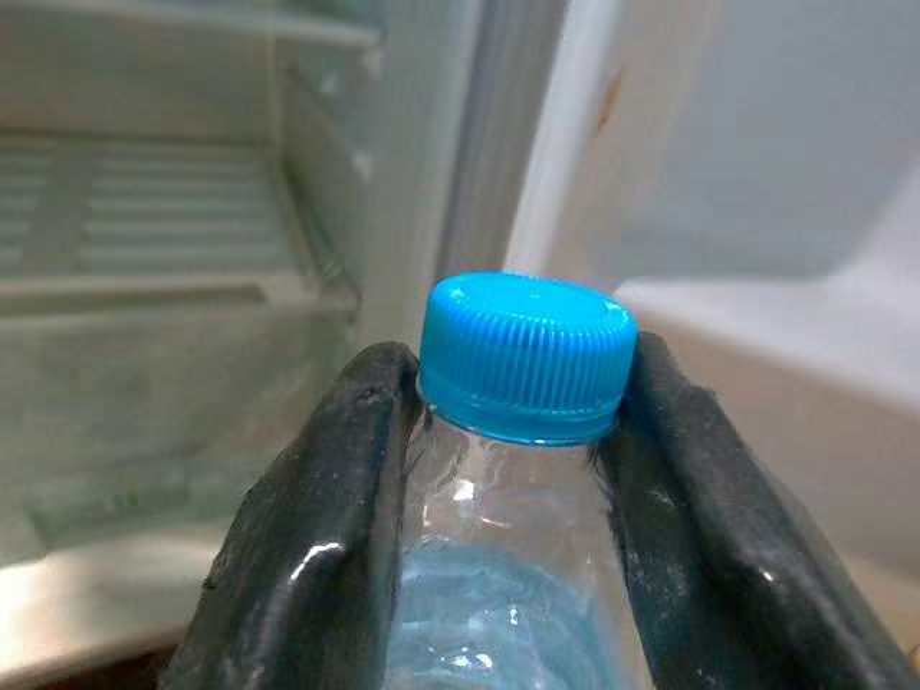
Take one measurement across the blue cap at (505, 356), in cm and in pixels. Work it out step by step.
Real size ≈ 3.0 cm
Endpoints: (421, 341), (627, 378)
Size in pixels = √((627 − 421)² + (378 − 341)²) = 209 px
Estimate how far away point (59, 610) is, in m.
0.425
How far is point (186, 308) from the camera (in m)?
0.377
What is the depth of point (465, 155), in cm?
26.7
